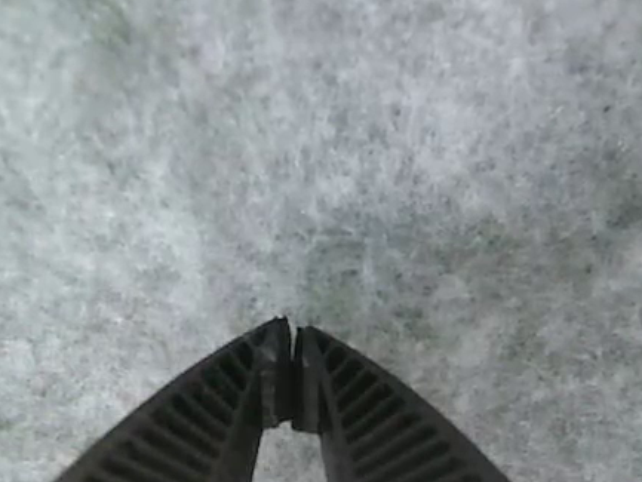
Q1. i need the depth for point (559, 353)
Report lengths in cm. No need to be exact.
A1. Roughly 13 centimeters

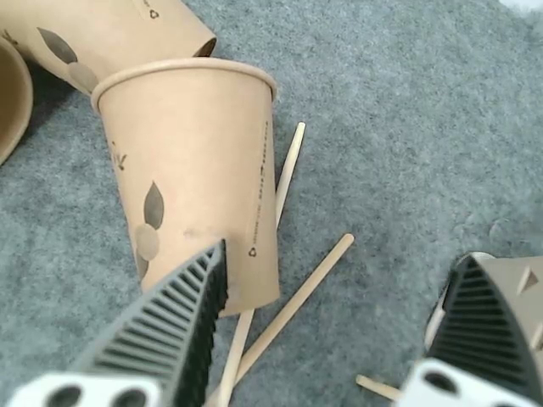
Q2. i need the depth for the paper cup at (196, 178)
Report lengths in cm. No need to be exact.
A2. Roughly 13 centimeters

